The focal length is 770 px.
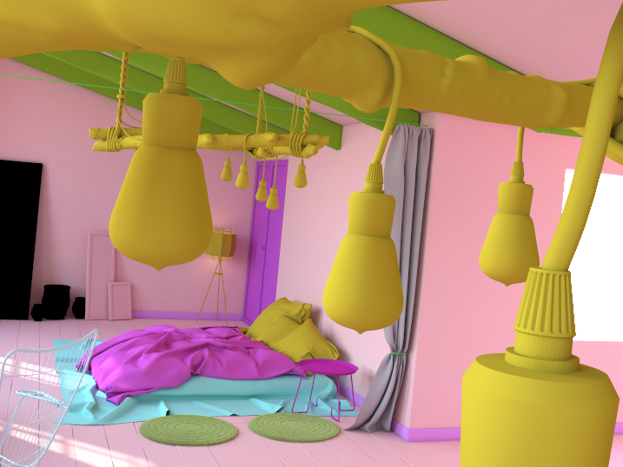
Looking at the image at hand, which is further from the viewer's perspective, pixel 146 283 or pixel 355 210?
pixel 146 283

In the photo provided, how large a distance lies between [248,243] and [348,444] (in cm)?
621

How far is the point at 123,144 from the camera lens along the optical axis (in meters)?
6.03

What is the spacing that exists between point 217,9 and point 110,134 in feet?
19.7

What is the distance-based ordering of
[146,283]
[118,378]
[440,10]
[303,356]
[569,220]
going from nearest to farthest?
1. [569,220]
2. [440,10]
3. [118,378]
4. [303,356]
5. [146,283]

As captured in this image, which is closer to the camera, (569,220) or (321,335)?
(569,220)

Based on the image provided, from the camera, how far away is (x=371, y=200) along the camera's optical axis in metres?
0.93

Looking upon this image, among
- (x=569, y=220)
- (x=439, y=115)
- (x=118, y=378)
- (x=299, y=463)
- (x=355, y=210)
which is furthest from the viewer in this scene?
(x=118, y=378)

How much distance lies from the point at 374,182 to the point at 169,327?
8.15 m

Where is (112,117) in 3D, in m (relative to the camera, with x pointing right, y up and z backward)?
(-2.96, 1.73, -11.63)

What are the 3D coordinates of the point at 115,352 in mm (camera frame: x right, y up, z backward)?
(-2006, -1220, -8088)

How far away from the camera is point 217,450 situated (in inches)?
245

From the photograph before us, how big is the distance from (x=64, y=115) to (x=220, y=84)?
13.1 ft

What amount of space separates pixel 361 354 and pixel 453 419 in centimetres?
130

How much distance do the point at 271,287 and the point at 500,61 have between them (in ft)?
22.3

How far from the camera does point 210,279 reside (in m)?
12.3

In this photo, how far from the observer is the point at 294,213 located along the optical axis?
1035cm

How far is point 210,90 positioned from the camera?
837 centimetres

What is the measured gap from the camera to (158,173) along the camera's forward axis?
29.5 inches

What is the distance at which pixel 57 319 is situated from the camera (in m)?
11.3

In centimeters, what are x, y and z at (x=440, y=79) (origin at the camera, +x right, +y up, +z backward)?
(17, 21, -101)

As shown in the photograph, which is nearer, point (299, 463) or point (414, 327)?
point (299, 463)

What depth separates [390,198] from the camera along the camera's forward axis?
94 centimetres
